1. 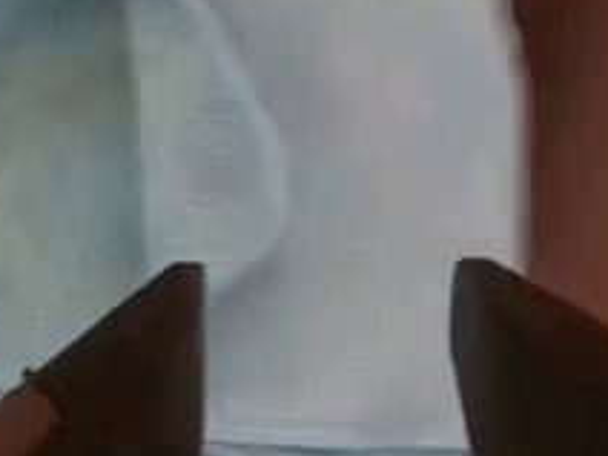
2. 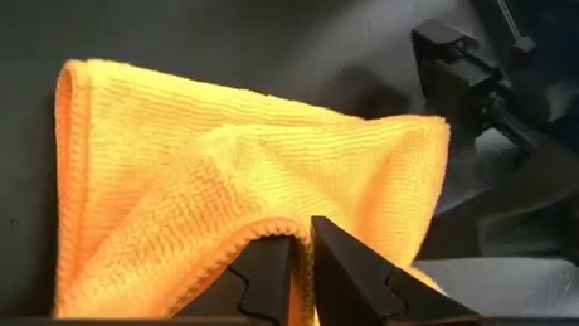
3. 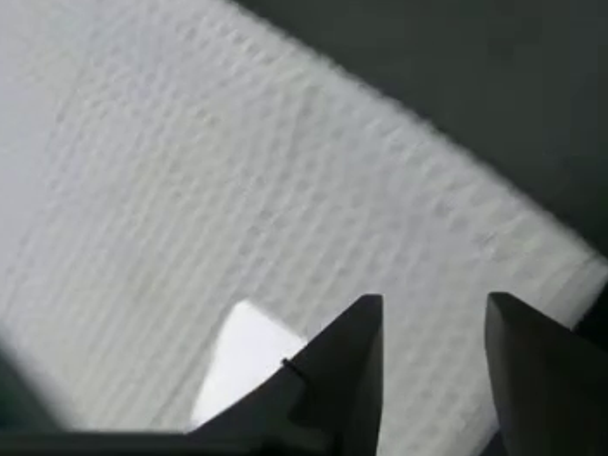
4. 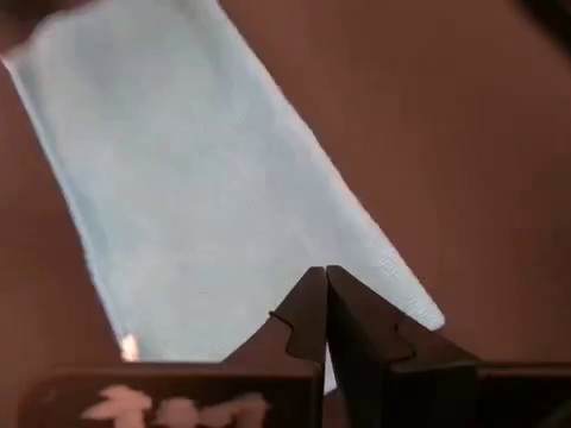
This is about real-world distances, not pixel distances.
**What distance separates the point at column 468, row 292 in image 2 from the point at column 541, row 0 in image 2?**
185 mm

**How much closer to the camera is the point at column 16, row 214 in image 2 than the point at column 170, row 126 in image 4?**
136 mm

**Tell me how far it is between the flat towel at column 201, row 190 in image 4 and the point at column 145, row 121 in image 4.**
65 mm

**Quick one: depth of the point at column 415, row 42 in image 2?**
249 mm

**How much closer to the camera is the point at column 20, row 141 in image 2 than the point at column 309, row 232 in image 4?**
96 mm

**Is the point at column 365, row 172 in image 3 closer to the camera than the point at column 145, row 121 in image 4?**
Yep

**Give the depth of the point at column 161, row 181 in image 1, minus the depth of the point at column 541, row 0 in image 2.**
95 mm

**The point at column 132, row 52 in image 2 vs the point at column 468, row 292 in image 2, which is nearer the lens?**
The point at column 132, row 52 in image 2

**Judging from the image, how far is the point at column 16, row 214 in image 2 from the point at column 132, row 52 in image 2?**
71 mm

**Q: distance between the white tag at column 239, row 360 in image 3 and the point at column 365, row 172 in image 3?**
79 mm

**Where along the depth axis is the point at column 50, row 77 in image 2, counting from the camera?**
127 mm

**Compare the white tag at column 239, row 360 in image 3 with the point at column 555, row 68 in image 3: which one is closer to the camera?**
The point at column 555, row 68 in image 3

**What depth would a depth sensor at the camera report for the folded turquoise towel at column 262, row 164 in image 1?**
246 mm

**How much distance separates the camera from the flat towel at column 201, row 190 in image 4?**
230 mm

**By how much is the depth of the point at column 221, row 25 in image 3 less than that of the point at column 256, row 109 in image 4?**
40 mm

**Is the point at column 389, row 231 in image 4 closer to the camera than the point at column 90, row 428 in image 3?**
Yep

